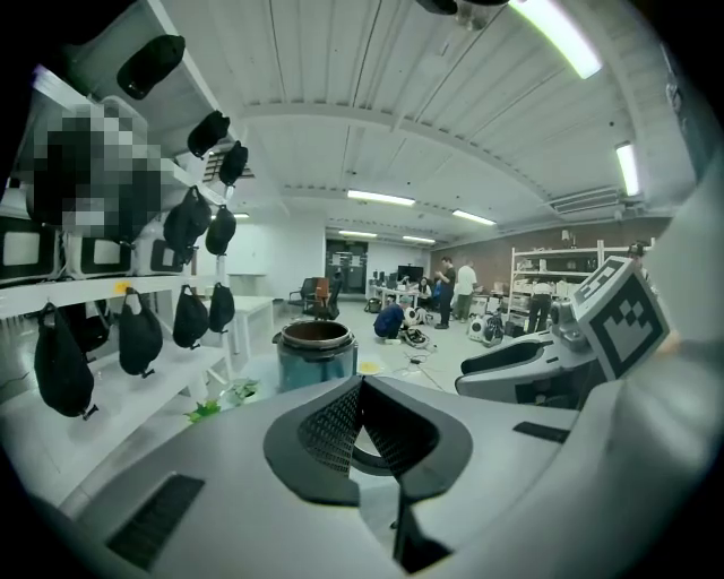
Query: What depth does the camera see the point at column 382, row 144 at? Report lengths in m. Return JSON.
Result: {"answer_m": 1.91}
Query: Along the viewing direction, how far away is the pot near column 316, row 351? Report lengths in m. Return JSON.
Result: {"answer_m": 0.43}
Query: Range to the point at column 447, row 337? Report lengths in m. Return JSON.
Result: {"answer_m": 3.06}
